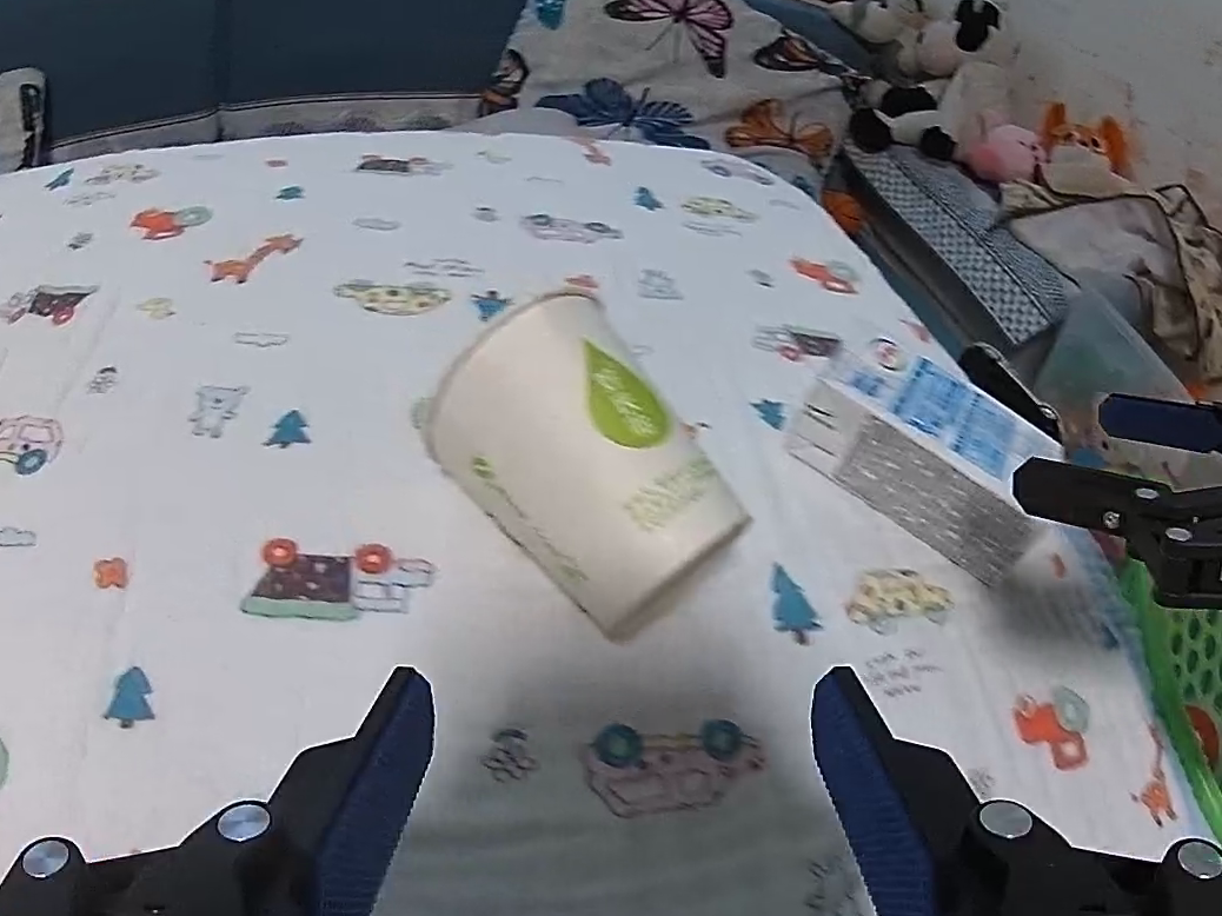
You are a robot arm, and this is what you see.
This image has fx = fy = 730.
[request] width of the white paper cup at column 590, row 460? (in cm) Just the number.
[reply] 6.0
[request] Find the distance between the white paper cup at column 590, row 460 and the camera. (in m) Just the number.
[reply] 0.186
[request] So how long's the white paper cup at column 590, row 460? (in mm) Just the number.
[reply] 87
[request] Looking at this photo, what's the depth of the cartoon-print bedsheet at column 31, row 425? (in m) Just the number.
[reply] 0.209
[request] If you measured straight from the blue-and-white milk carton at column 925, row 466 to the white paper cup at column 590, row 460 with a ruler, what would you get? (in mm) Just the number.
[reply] 142
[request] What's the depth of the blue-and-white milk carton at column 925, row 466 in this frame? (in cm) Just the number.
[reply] 25.7
